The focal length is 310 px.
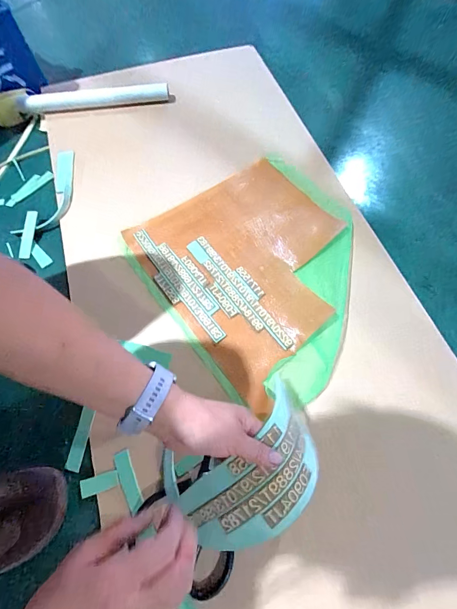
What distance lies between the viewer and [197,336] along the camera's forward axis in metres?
0.487

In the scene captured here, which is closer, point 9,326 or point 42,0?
point 9,326

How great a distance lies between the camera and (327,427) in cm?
43.8

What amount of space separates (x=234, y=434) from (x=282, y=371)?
7.23 inches

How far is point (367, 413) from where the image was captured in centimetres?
43.9

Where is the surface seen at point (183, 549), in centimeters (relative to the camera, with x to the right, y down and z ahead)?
(-3.5, 19.1, 24.1)

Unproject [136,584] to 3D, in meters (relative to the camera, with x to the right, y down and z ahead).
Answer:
(-0.065, 0.199, 0.220)

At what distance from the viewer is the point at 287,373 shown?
457 mm

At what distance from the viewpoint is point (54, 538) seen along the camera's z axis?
14.85 inches

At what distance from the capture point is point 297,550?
0.374m

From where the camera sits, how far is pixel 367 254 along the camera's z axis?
0.538 metres

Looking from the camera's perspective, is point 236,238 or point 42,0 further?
point 42,0

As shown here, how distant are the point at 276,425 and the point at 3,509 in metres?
0.349

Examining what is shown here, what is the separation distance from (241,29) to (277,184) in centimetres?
41.3

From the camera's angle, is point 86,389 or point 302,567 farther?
point 302,567

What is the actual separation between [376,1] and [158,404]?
2.312 feet

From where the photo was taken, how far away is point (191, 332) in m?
0.490

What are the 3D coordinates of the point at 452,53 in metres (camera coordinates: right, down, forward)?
(0.421, -0.470, 0.581)

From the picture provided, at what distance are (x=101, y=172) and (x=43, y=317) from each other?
0.715 metres

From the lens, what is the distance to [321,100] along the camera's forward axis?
0.752 m

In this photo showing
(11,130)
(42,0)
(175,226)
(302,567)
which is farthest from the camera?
(42,0)

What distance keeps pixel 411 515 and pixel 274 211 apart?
49.5cm

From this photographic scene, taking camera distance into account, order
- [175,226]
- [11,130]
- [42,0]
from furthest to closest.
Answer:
1. [42,0]
2. [11,130]
3. [175,226]
